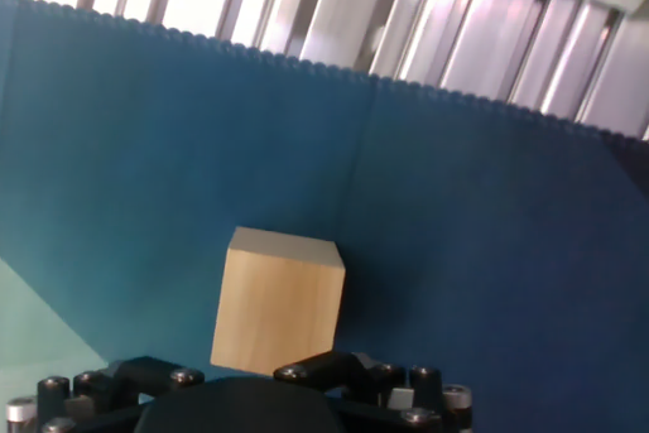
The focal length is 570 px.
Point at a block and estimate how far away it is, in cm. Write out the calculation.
Position in the image: (285, 270)
Endpoints: (221, 295), (337, 314)
Size in the image = √((337 - 221)² + (314 - 295)²) = 118 px
Real size ≈ 5.9 cm
Distance from the camera = focal length · real size / size in the image = 570 · 5.9 / 118 = 28.5 cm
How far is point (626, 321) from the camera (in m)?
0.338
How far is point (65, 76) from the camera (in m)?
0.335
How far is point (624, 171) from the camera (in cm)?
32.6
